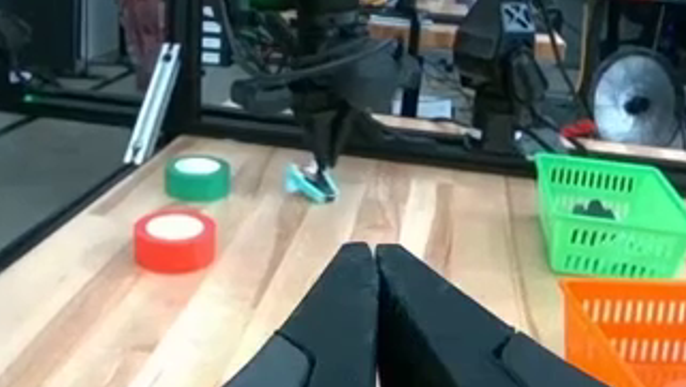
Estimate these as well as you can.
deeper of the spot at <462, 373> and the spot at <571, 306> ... the spot at <571, 306>
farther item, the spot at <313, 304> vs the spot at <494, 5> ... the spot at <494, 5>
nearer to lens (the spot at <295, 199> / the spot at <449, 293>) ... the spot at <449, 293>
